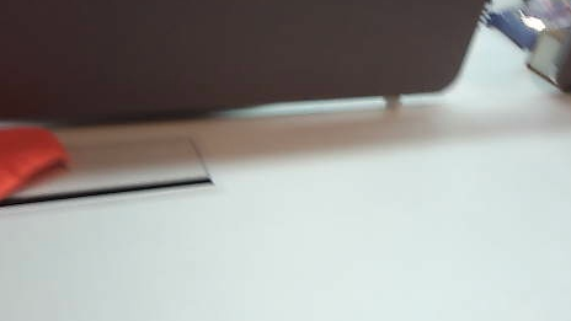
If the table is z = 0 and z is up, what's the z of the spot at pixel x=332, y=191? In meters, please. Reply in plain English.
Measured up from the table, the spot at pixel x=332, y=191 is at 0.000 m.
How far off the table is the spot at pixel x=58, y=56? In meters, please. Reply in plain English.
Measured up from the table, the spot at pixel x=58, y=56 is at 0.099 m.
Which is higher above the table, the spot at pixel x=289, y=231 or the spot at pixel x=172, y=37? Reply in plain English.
Of the spot at pixel x=289, y=231 and the spot at pixel x=172, y=37, the spot at pixel x=172, y=37 is higher.
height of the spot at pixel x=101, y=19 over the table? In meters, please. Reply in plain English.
Measured up from the table, the spot at pixel x=101, y=19 is at 0.141 m.
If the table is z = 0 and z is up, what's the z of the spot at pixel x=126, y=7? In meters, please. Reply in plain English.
Relative to the table, the height of the spot at pixel x=126, y=7 is 0.154 m.
